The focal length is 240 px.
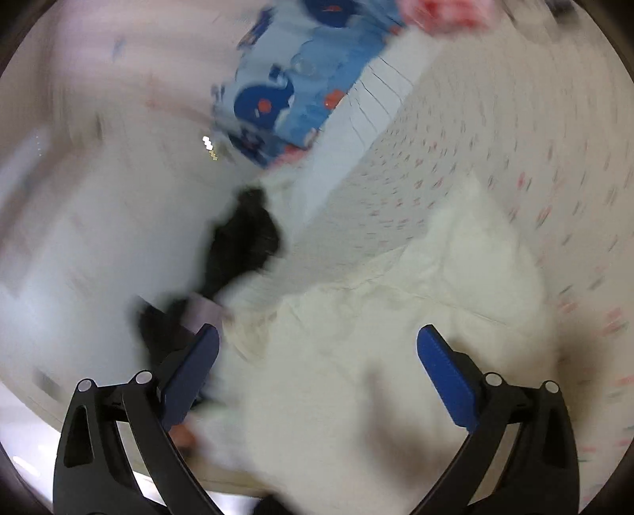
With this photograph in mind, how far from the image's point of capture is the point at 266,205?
1.007m

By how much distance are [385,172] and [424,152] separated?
0.404ft

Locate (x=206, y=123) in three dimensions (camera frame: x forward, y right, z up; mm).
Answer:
(937, -501, 630)

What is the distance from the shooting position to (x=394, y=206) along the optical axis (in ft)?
1.369

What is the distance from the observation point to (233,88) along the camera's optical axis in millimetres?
794

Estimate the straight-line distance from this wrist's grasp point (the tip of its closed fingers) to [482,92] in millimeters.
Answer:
436

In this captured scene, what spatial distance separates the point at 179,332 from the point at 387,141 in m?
0.913

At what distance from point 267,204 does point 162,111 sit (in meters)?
0.744

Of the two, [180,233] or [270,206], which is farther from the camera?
[180,233]

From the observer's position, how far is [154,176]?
4.210 ft

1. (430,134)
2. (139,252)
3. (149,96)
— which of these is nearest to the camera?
(430,134)

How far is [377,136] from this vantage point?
570 millimetres

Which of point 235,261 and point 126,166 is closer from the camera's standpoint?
point 235,261

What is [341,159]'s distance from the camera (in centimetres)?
71.2

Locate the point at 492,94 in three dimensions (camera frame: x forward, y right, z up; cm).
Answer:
(23.8, 28.1, 25.7)

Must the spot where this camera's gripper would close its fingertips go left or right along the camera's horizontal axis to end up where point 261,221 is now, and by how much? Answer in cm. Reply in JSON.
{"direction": "left", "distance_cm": 21.0}

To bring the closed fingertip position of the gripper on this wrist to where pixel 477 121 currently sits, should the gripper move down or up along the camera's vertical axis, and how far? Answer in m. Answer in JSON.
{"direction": "up", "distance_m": 0.245}

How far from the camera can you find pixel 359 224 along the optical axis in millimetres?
517

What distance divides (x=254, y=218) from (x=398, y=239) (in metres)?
0.695

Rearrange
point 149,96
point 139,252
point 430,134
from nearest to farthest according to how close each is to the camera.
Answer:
point 430,134 → point 149,96 → point 139,252

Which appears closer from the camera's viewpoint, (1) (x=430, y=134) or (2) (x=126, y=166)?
(1) (x=430, y=134)

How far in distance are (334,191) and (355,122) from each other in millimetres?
233

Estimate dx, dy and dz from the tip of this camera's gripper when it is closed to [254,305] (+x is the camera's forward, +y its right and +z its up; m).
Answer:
(0.801, -0.236, -0.150)

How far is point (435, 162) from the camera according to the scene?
0.345 m

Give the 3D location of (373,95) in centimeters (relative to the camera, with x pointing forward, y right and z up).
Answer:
(58.6, 17.6, 47.7)

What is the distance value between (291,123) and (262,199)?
35.2 cm

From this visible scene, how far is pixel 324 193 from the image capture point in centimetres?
77.4
